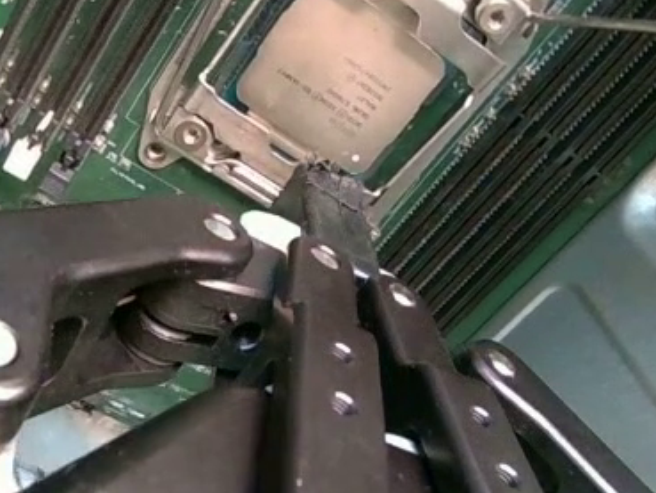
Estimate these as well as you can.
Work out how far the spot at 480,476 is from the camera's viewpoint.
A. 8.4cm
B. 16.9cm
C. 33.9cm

A

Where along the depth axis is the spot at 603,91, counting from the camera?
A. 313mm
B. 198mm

B

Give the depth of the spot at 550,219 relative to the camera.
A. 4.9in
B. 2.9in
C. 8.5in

C

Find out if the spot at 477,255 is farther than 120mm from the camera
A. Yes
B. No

A

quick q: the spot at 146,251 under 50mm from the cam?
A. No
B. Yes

A

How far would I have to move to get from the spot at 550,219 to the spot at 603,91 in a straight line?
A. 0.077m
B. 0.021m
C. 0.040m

C

